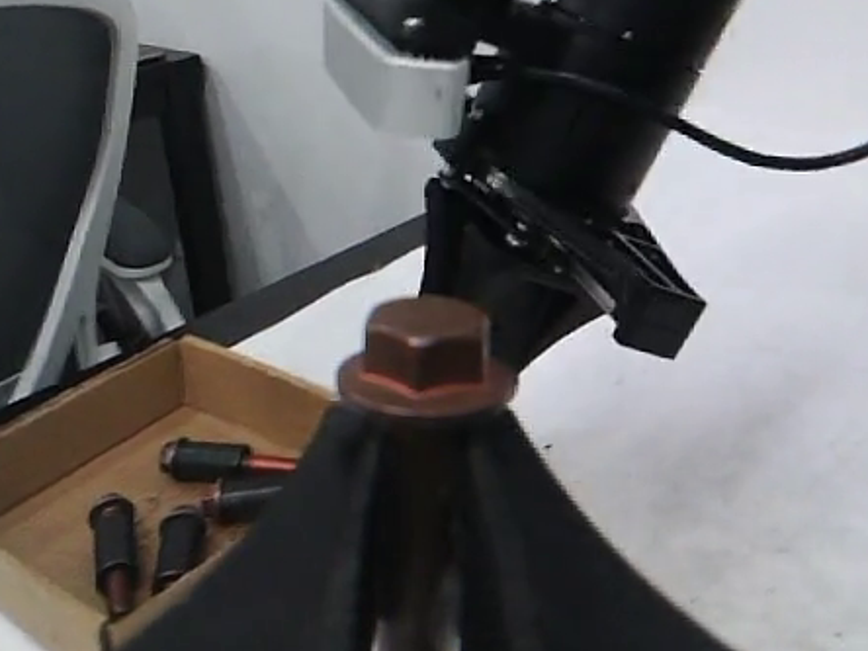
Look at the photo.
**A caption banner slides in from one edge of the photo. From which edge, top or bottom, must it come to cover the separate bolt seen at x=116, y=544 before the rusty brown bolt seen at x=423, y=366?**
Bottom

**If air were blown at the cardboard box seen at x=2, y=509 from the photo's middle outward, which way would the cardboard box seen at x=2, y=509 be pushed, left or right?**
Left

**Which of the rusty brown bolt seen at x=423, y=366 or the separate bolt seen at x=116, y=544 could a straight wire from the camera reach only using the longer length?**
The separate bolt

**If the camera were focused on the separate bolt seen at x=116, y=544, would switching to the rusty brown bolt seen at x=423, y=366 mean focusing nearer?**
Yes

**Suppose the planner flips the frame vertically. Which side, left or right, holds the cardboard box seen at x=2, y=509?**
Left

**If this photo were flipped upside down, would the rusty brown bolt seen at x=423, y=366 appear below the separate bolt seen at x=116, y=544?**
Yes

